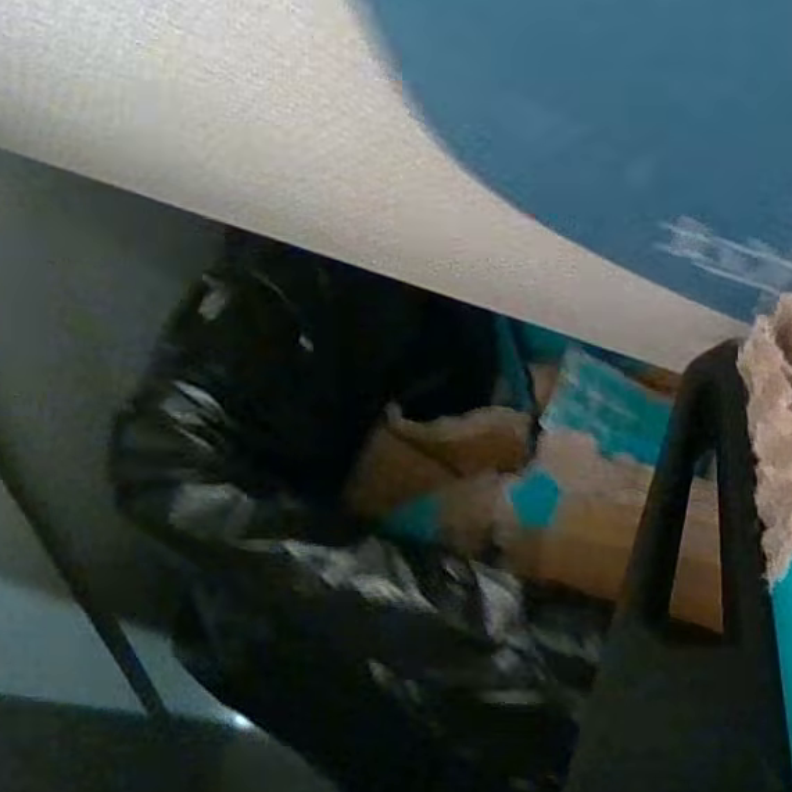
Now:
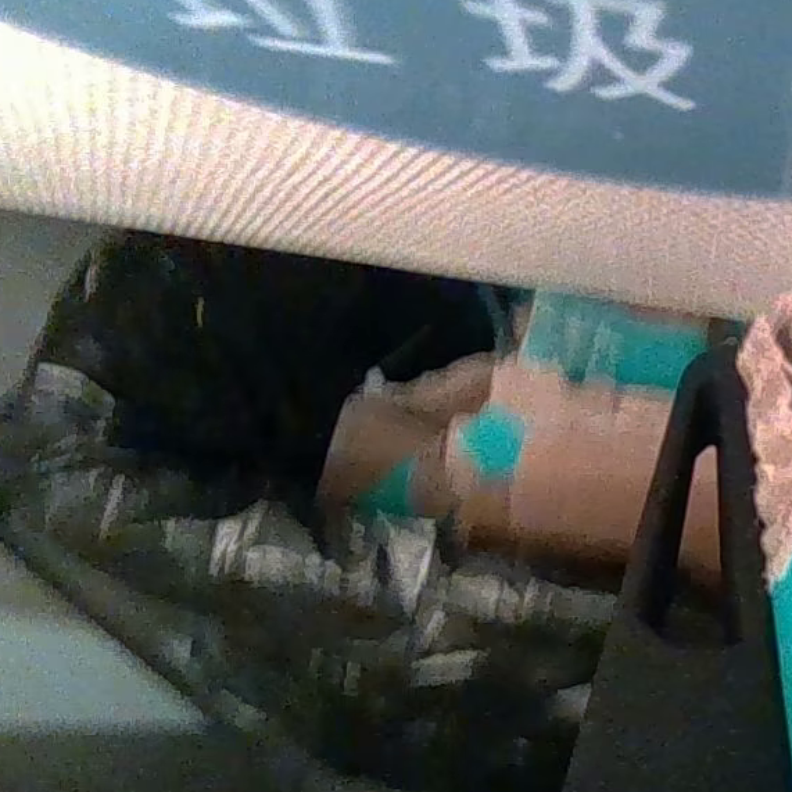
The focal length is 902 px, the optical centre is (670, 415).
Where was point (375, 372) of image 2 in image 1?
[393, 408]
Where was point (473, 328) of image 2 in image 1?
[490, 380]
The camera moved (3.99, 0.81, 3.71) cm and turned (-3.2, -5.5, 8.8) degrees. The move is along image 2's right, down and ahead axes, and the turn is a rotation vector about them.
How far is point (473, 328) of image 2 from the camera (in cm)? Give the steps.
In image 1: (490, 380)
Lens distortion: small
Without the rotation = (490, 380) rotated by (3.2, 5.5, -8.8) degrees = (571, 352)
Shift in x = 571 - 473 = 98 px
Pixels from centre = 571 - 670 = -99 px
Depth = (focal length * move right - pixels from centre * move ahead) / shift = (902 * 3.99 - (-99) * 3.71) / 98 = (3598.98 - (-367.29)) / 98 = 3966.27 / 98 = 40.5 cm
